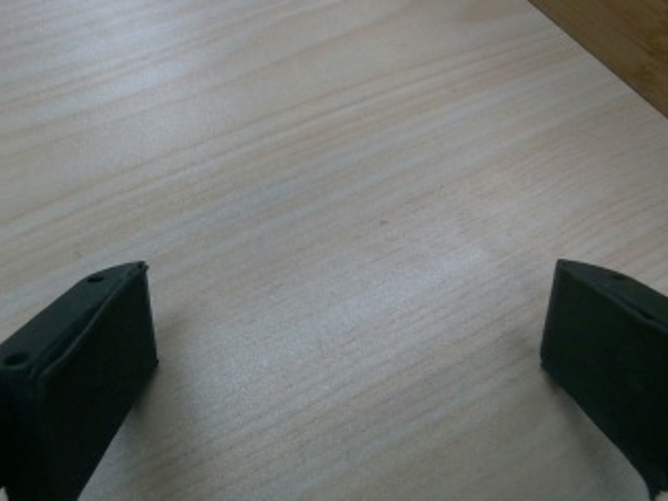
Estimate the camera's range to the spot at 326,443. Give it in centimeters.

Its depth is about 9.3 cm.

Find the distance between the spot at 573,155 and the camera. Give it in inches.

It's about 5.3 in away.

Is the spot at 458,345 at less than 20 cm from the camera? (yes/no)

Yes

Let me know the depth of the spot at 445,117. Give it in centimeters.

Somewhere near 13.9 cm.

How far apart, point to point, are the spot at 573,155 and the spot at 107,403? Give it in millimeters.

Somewhere around 134 mm.

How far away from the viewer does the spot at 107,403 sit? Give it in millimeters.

Estimated at 67 mm.

